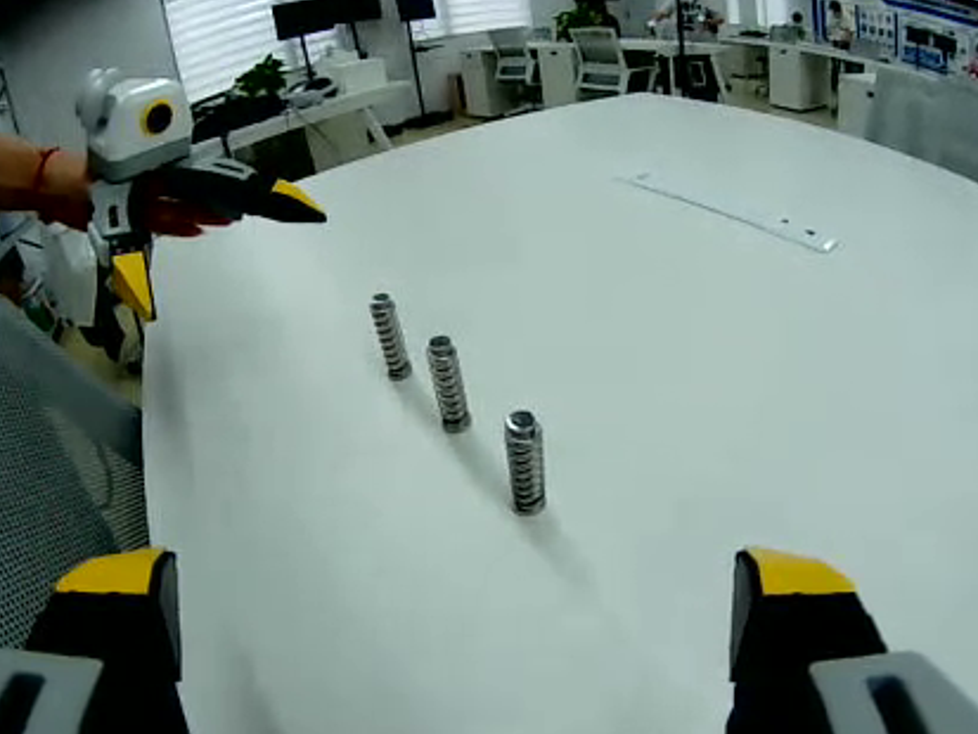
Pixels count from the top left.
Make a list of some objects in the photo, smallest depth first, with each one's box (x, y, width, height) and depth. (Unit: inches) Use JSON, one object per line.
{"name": "metal spring", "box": [504, 410, 41, 106], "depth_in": 7.8}
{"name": "metal spring", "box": [426, 336, 45, 97], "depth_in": 10.2}
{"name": "metal spring", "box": [369, 294, 43, 87], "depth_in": 12.0}
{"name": "white desk", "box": [192, 83, 222, 78], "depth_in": 84.5}
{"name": "green potted plant", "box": [234, 54, 50, 62], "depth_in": 107.7}
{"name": "office chair", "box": [568, 28, 88, 67], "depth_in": 128.3}
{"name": "green potted plant", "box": [554, 5, 62, 38], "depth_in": 137.5}
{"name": "office chair", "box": [490, 28, 48, 60], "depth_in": 159.7}

